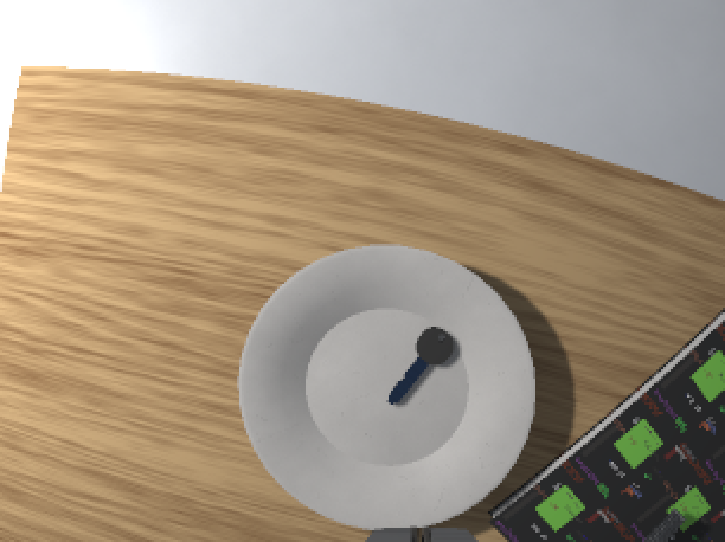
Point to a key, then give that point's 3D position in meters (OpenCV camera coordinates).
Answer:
(425, 358), at (0.035, 0.049, 0.350)

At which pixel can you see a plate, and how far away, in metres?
[349, 377], 0.359 metres

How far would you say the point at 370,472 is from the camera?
0.361 meters

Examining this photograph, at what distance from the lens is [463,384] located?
352 mm

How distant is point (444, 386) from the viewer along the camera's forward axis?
354 millimetres

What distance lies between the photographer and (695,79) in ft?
1.073

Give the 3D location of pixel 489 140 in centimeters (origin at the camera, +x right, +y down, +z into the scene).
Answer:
(7.0, -7.4, 34.2)

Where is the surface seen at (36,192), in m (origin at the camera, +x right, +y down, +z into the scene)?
(-0.211, -0.058, 0.372)

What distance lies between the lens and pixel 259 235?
1.183 ft

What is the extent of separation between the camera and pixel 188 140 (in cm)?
35.9

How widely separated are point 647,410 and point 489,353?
4.01 inches

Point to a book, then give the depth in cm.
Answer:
(659, 460), 33.5 cm

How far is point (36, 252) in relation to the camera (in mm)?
376

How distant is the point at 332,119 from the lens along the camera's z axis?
35.0 cm

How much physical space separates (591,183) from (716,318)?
0.367 ft
